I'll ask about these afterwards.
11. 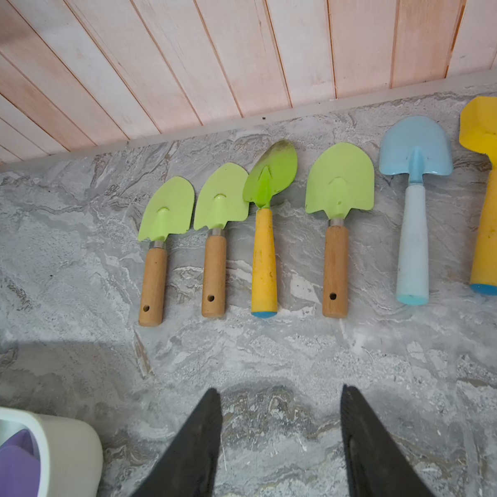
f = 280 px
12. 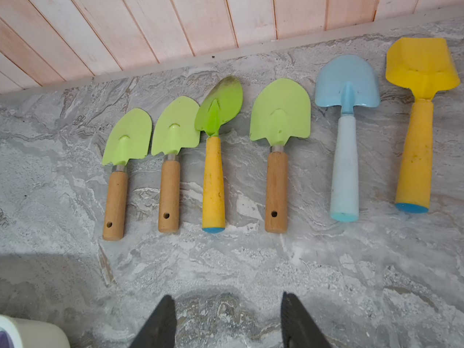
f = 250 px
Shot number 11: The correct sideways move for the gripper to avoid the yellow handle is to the left.
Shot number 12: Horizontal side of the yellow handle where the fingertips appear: left
